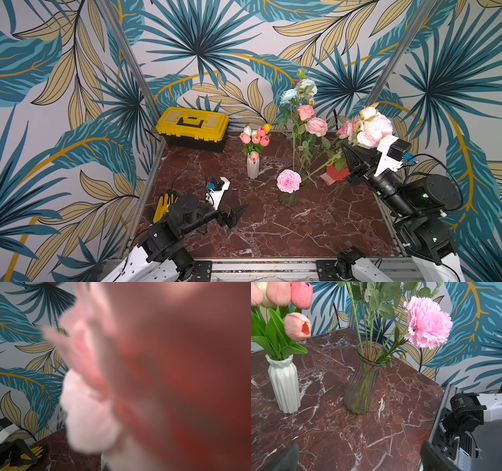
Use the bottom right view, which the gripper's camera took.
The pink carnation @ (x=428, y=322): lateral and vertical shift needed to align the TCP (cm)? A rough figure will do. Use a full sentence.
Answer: To center the pink carnation @ (x=428, y=322) on the tool axis, the gripper moves 9 cm right and 7 cm up.
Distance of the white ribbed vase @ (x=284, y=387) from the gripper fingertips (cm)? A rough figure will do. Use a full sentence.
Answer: The gap from the gripper tips to the white ribbed vase @ (x=284, y=387) is around 28 cm.
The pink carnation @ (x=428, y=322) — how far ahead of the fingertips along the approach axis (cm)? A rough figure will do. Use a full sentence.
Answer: The gripper's remaining advance to be level with the pink carnation @ (x=428, y=322) is 11 cm.
